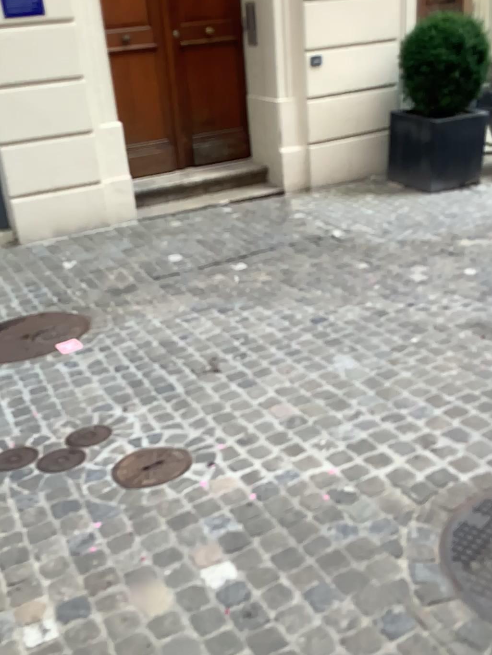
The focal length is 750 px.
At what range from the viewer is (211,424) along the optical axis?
9.84ft

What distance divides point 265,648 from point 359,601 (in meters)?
0.29

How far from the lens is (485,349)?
3.32 metres

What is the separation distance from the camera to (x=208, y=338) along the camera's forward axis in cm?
384

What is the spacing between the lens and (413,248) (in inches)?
191

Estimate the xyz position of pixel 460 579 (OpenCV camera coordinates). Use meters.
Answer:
(0.58, 0.68, 2.00)

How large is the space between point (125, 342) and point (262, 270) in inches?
45.8

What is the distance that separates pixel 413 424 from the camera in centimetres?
279

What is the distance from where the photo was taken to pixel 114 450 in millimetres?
2921

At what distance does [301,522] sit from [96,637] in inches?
27.6

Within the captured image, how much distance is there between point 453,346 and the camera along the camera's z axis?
340cm

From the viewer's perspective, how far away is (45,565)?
2302 millimetres

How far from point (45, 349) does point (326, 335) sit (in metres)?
1.49

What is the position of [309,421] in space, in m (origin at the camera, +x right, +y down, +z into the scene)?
(0.25, 0.37, 2.92)

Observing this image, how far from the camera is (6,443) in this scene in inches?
121

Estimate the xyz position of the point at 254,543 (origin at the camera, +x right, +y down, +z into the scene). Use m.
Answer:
(0.03, 0.66, 2.27)
